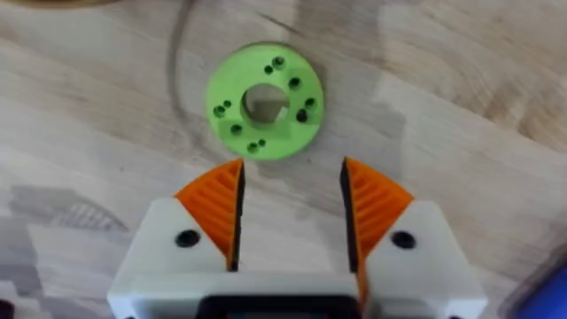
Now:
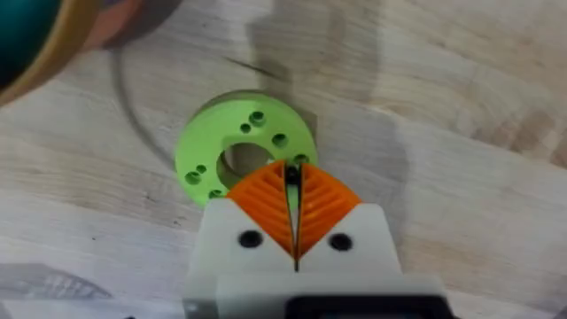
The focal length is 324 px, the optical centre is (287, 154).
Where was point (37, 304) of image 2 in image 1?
[59, 231]
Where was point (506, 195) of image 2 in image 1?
[480, 158]
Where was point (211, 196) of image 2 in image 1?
[232, 130]
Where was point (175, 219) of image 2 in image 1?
[196, 156]
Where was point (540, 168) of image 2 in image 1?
[509, 136]
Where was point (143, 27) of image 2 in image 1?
out of view
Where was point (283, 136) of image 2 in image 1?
[297, 81]
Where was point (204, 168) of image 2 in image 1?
[229, 103]
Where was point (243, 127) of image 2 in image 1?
[266, 68]
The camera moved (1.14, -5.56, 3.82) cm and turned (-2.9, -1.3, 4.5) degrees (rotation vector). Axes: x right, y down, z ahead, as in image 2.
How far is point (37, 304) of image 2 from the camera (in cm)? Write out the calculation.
Match in image 1: (59, 231)
Lens distortion: small
With the camera's turn undone = (59, 231) rotated by (2.9, 1.3, -4.5) degrees = (78, 230)
Parallax in y = 230 − 304 = -74 px
Pixels from centre = 230 − 154 = 76 px
Depth = (focal length × move down − pixels from centre × move ahead) ÷ parallax = (324 × (-5.56) − 76 × 3.82) ÷ (-74) = (-1801.44 − 290.32) ÷ (-74) = -2091.76 ÷ (-74) = 28.3 cm
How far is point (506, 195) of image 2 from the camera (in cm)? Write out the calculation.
Match in image 1: (480, 158)
Lens distortion: small
With the camera's turn undone = (480, 158) rotated by (2.9, 1.3, -4.5) degrees = (490, 126)
Parallax in y = 126 − 195 = -69 px
Pixels from centre = 126 − 154 = -28 px
Depth = (focal length × move down − pixels from centre × move ahead) ÷ parallax = (324 × (-5.56) − (-28) × 3.82) ÷ (-69) = (-1801.44 − (-106.96)) ÷ (-69) = -1694.48 ÷ (-69) = 24.6 cm
